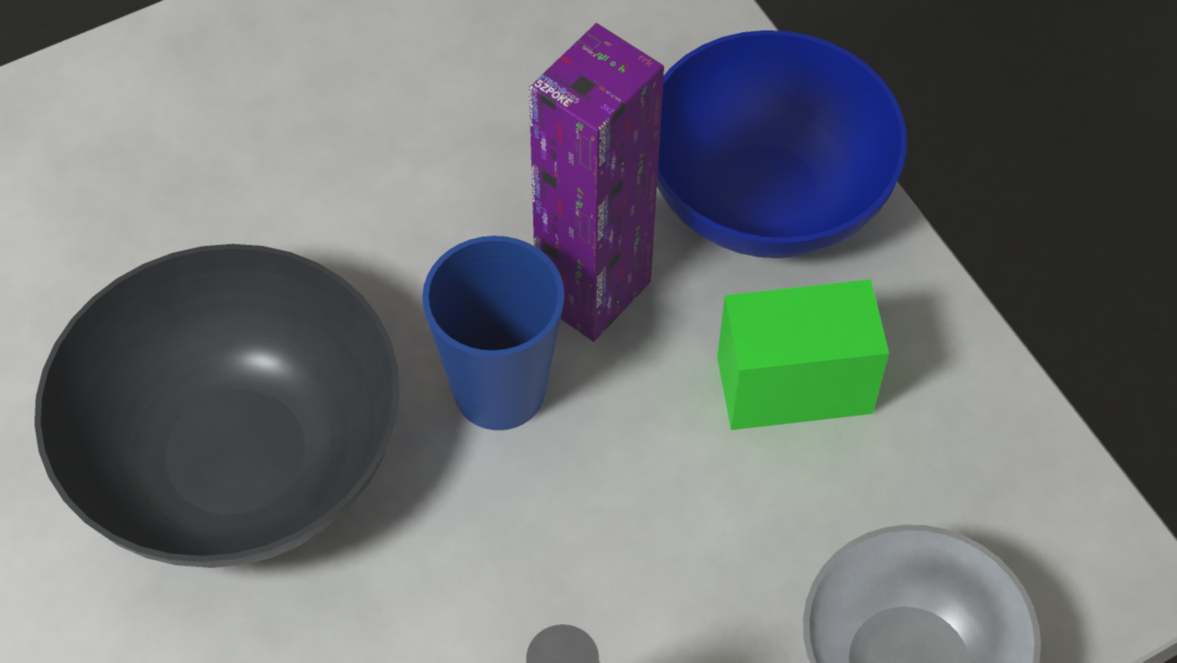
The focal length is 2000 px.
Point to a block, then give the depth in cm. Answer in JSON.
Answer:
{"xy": [801, 354], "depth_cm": 97.4}

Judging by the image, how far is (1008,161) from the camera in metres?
2.142

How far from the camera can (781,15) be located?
2.243 metres

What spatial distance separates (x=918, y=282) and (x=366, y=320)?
0.979ft

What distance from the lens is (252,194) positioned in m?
1.095

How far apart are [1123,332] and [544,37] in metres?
1.061

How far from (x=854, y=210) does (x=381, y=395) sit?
0.911 feet

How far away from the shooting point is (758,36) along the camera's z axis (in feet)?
3.572

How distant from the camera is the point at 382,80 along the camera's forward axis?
1.137 metres

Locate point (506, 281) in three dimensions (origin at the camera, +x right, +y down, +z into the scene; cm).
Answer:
(-4.1, -2.5, 99.4)

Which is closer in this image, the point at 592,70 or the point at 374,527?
the point at 592,70

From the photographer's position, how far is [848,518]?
0.997 meters

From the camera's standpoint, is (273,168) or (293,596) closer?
(293,596)

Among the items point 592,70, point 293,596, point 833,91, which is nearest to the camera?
point 592,70

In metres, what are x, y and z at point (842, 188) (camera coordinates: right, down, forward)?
(0.139, -0.078, 1.091)

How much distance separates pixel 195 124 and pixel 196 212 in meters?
0.060

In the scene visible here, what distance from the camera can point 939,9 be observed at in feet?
7.379

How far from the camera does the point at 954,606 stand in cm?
96.2
